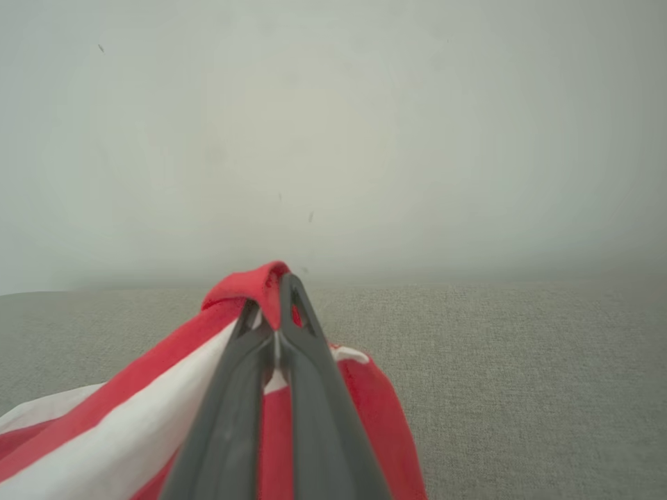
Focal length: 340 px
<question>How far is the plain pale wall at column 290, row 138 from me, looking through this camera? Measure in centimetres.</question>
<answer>Around 37.7 centimetres.</answer>
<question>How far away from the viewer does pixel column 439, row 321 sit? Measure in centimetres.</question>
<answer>Around 26.5 centimetres.</answer>
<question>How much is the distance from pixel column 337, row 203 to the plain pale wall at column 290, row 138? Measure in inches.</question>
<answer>Around 3.6 inches.</answer>
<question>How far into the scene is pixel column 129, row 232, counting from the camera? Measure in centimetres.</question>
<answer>Around 49.8 centimetres.</answer>
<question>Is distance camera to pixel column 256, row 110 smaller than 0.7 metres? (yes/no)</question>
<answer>Yes.</answer>
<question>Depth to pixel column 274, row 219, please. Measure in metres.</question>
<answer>Around 0.438 metres.</answer>
